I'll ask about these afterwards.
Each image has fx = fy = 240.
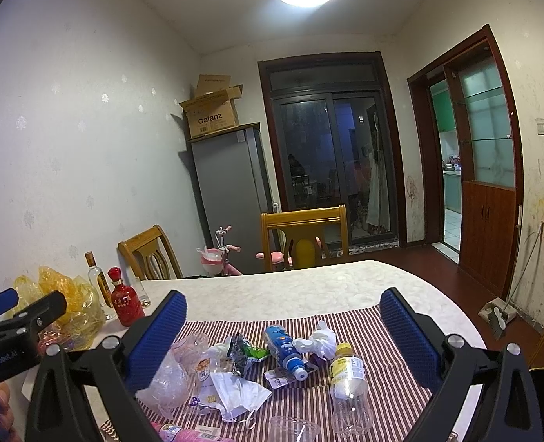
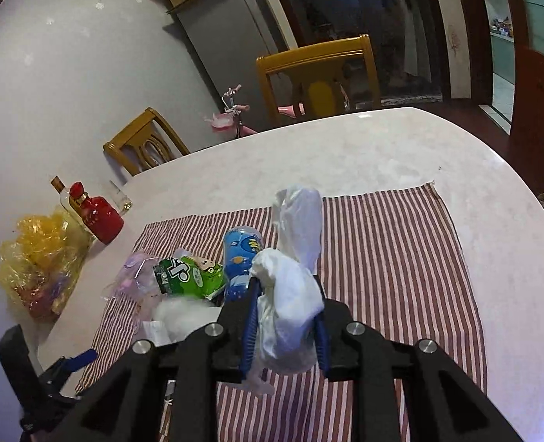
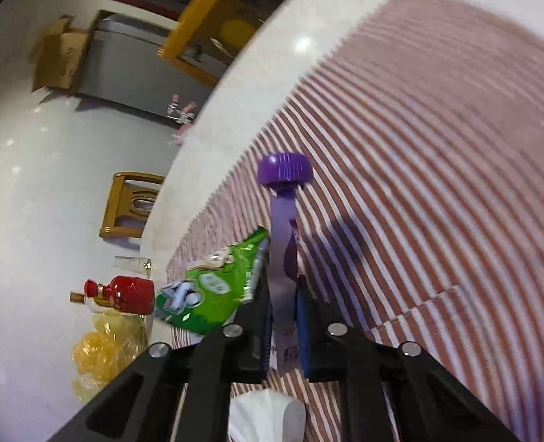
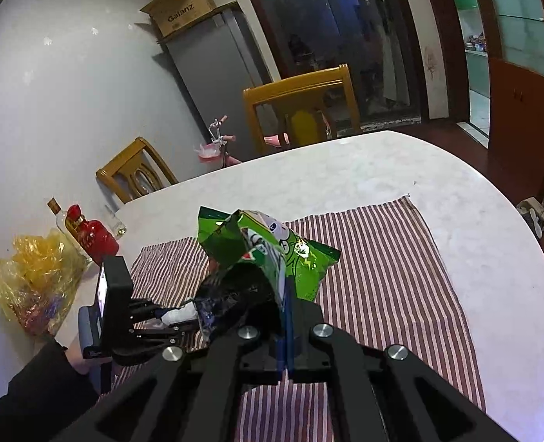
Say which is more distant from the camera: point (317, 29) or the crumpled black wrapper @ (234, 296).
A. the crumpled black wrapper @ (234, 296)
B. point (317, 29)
B

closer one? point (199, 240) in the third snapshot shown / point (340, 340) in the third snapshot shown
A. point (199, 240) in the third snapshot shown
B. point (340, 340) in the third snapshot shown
B

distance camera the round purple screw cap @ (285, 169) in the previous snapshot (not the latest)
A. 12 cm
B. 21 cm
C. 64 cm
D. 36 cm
A

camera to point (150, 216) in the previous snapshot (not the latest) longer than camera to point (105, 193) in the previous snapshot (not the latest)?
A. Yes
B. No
B

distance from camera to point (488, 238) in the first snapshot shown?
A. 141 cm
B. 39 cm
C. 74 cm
A

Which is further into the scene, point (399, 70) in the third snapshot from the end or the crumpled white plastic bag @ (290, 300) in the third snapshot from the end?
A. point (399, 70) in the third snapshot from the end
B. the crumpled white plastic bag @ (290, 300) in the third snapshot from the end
A

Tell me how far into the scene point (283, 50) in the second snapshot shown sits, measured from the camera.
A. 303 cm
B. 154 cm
B

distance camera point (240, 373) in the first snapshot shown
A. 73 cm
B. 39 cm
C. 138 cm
B

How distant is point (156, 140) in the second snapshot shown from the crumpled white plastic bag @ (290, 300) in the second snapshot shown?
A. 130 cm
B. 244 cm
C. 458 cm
A

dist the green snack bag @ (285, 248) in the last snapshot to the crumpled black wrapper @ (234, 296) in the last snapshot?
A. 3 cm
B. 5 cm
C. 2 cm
B

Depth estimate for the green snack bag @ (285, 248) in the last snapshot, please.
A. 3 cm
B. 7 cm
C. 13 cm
C

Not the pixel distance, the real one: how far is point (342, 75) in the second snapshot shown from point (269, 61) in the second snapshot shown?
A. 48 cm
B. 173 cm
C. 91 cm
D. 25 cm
D

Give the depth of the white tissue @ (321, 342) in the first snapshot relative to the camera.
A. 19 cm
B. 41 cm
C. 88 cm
B

